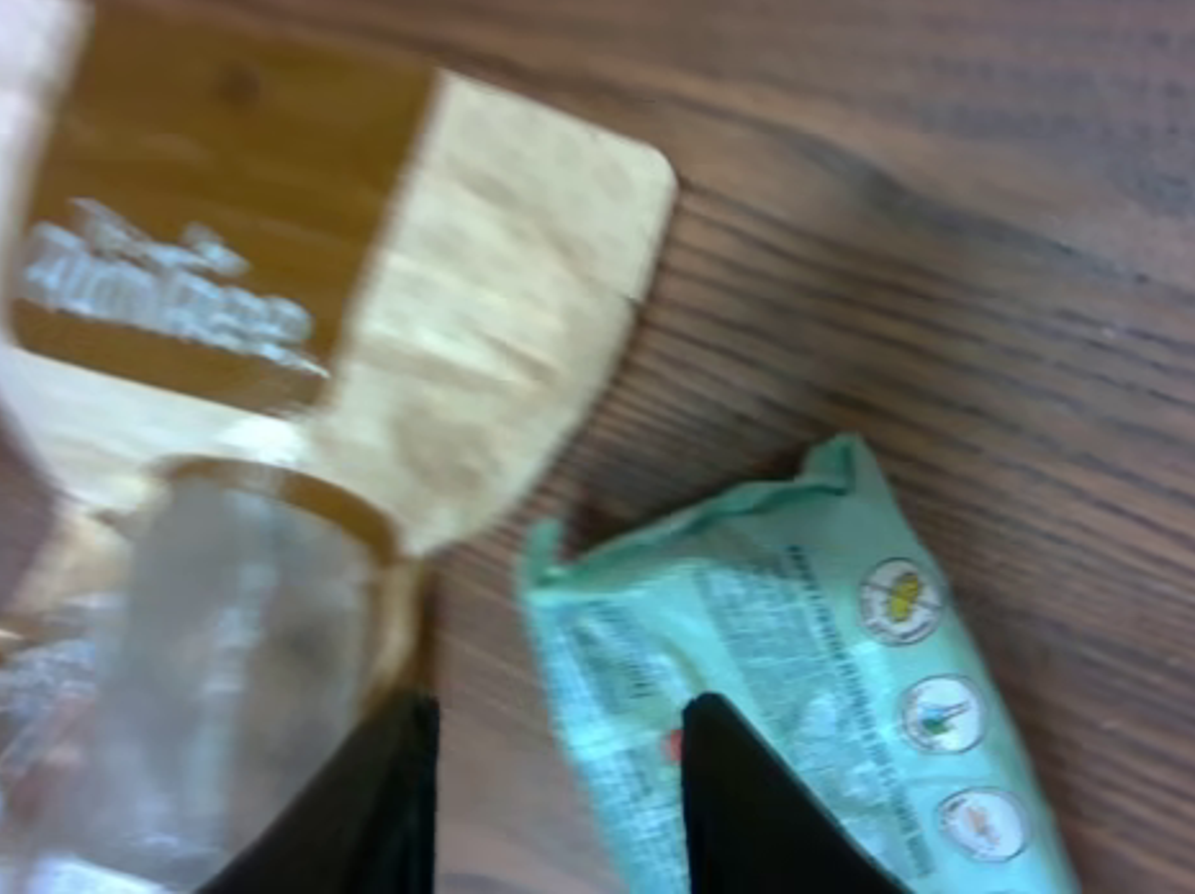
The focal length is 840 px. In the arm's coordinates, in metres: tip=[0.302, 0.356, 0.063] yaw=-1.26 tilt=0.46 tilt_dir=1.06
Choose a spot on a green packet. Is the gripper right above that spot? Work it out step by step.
Green packet: pixel (795, 664)
Going straight down, the gripper lands at: (664, 621)
Error right in the image ≈ 0.021 m
Error up in the image ≈ -0.005 m
Image right, in the arm's axes = (cos(yaw), sin(yaw)) = (cos(-1.26), sin(-1.26)) = (0.306, -0.952)
Image up, in the arm's axes = (-sin(yaw), cos(yaw)) = (0.952, 0.306)
Move = error right * image right + error up * image up = 0.021 * (0.306, -0.952) + (-0.005) * (0.952, 0.306) = (0.002, -0.022) m
Target = tip + move = (0.302, 0.356) + (0.002, -0.022) = (0.304, 0.334) m
Length of the move = sqrt(0.002^2 + (-0.022)^2) = 0.022 m
Lined up (within 0.02 m)? 0.022 >= 0.02, so no
